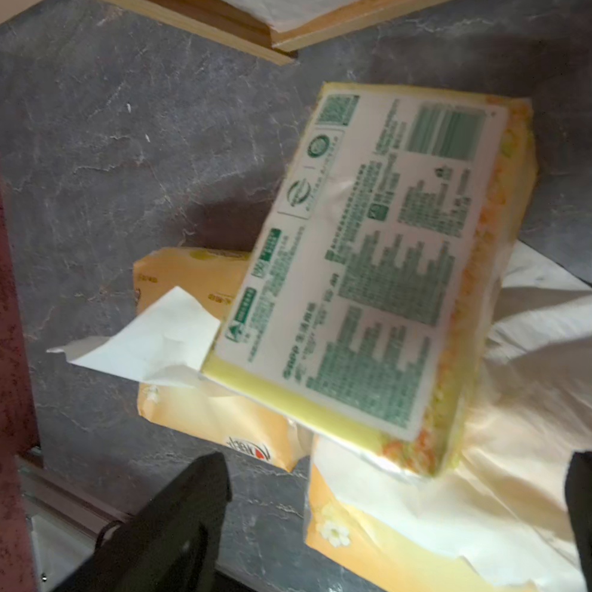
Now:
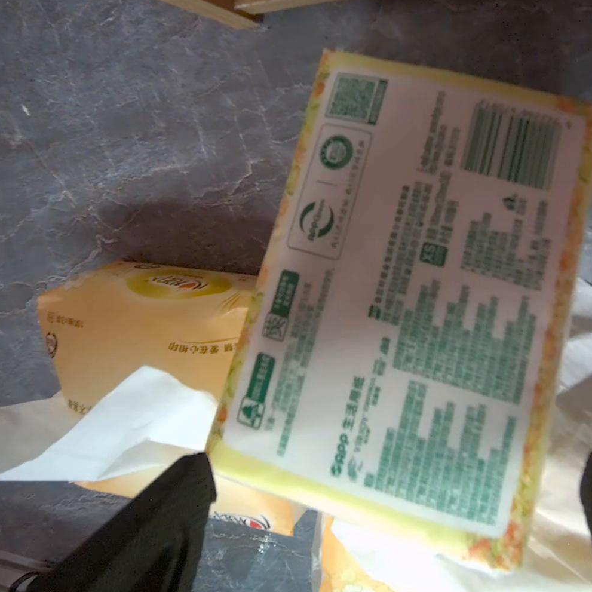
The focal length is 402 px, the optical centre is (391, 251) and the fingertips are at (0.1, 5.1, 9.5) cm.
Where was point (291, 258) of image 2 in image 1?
[278, 219]
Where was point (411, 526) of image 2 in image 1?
[338, 422]
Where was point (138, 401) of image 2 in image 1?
[172, 317]
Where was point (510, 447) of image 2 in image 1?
[425, 363]
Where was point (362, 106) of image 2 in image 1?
[340, 114]
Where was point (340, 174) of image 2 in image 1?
[319, 160]
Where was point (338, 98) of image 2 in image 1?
[325, 111]
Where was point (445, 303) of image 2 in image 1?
[383, 247]
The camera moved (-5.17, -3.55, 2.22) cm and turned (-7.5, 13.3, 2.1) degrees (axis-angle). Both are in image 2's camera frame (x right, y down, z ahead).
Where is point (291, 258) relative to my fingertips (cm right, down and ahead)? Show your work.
Match in image 1: (278, 219)
Lens distortion: small
Without the rotation = (278, 219) rotated by (7.5, -13.3, -2.1) degrees = (162, 165)
Disparity in x = 162 − 291 = -129 px
Pixels from centre = 162 − 391 = -229 px
Depth = (focal length × move right − pixels from centre × move ahead) ÷ disparity = (402 × (-5.17) − (-229) × 2.22) ÷ (-129) = (-2078.34 − (-508.38)) ÷ (-129) = -1569.96 ÷ (-129) = 12.2 cm
Right of the camera = (x − centre x) × depth ÷ focal length = (291 − 391) × 12.2 ÷ 402 = -3.0 cm
Down from the camera = (y − centre y) × depth ÷ focal length = (258 − 251) × 12.2 ÷ 402 = 0.2 cm
Offset = (right, down, depth) − fingertips = (-3.0, 0.2, 12.2) − (0.1, 5.1, 9.5) = (-3.1, -4.9, 2.7) cm
Would the fingertips close on that exact spot? no
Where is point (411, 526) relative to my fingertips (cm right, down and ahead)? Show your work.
Match in image 1: (338, 422)
Lens distortion: small
Without the rotation = (338, 422) rotated by (7.5, -13.3, -2.1) degrees = (249, 374)
Disparity in x = 249 − 411 = -162 px
Pixels from centre = 249 − 391 = -142 px
Depth = (focal length × move right − pixels from centre × move ahead) ÷ disparity = (402 × (-5.17) − (-142) × 2.22) ÷ (-162) = (-2078.34 − (-315.24)) ÷ (-162) = -1763.1 ÷ (-162) = 10.9 cm
Right of the camera ≈ 0.5 cm
Down from the camera ≈ 7.0 cm
Offset = (right, down, depth) − fingertips = (0.5, 7.0, 10.9) − (0.1, 5.1, 9.5) = (0.4, 1.9, 1.4) cm
Would the fingertips close on that exact spot? no
